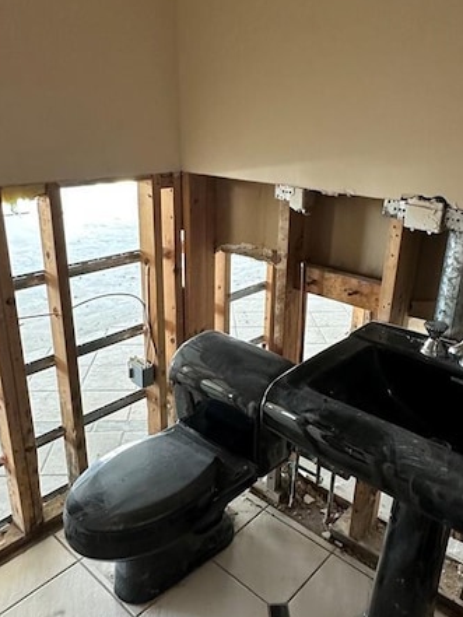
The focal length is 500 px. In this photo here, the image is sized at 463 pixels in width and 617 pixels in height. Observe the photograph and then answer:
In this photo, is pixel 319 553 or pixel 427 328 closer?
pixel 427 328

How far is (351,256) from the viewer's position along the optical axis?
185 cm

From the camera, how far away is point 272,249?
1.99 meters

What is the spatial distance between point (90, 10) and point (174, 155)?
1.78ft

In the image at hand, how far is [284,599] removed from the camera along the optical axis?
184 centimetres

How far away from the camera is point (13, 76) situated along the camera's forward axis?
1451 millimetres

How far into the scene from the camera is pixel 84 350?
80.9 inches

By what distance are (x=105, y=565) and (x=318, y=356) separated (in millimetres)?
1262

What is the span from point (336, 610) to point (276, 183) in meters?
1.55

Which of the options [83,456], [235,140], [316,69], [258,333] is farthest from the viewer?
[258,333]

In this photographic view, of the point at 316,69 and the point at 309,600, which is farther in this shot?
the point at 309,600

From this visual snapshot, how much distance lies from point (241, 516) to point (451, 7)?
1997mm

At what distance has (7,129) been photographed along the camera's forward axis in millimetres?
1487

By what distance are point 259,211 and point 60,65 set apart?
87 cm

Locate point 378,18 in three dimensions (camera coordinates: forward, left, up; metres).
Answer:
(1.33, -0.40, 0.77)

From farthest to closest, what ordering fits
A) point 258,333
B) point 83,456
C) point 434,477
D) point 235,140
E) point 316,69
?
point 258,333 → point 83,456 → point 235,140 → point 316,69 → point 434,477

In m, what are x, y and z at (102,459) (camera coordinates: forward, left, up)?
(1.78, 0.45, -0.54)

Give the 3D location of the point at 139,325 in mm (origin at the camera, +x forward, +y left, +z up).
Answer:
(2286, 417, -80)

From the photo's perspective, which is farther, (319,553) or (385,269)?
(319,553)

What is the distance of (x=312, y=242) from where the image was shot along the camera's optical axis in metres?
1.92

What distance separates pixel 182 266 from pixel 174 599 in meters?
1.29

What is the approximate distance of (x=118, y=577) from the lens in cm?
182

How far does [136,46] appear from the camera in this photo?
1.70 m
